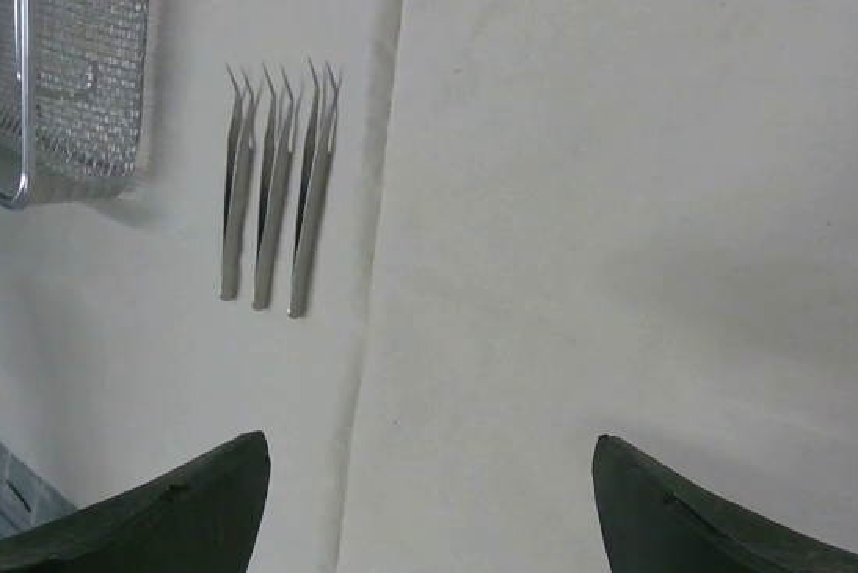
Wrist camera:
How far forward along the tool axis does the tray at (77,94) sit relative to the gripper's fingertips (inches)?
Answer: 9.7 inches
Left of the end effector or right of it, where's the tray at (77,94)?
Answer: Left
